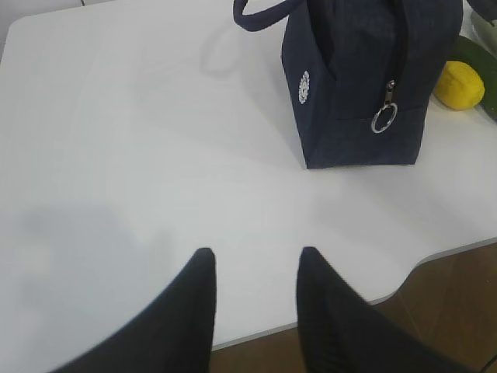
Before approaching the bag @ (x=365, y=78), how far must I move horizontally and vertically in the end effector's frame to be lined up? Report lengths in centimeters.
Right: 9.3 centimeters, then up: 3.6 centimeters.

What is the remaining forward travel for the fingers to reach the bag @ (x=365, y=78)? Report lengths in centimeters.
22.7 centimeters.

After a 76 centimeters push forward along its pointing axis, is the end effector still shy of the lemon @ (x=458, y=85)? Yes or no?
No.

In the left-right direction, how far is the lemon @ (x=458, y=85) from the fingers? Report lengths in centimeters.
Right: 24.0 centimeters.

